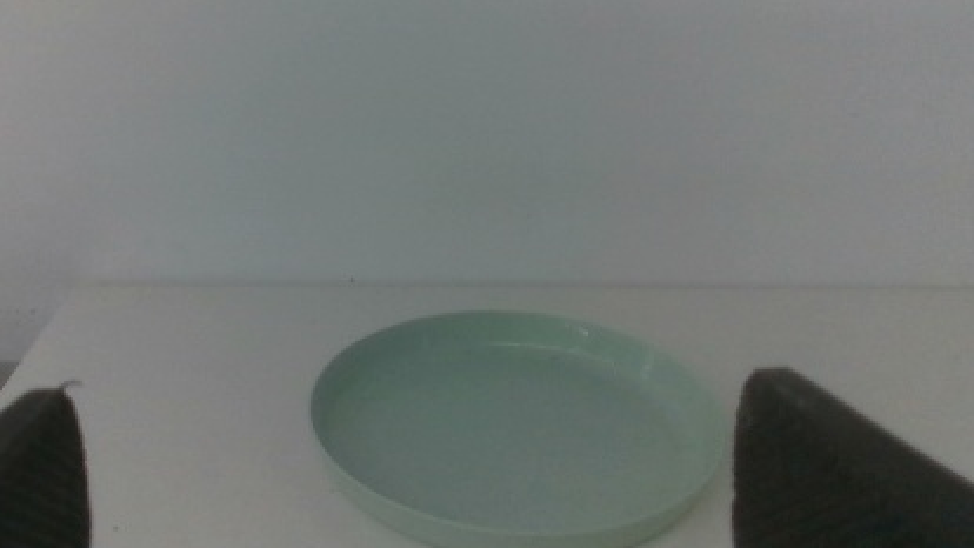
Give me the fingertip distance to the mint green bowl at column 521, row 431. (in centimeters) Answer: 39.6 cm
